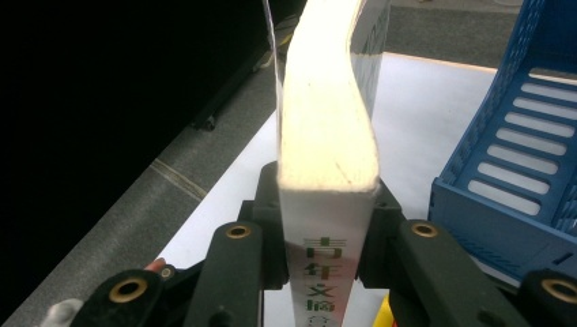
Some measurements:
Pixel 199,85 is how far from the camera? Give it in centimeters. Its depth is about 134.9 cm.
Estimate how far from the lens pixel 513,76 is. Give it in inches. I'd estimate 13.2 in.
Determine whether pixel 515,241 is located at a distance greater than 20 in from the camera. No
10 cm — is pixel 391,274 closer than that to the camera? Yes
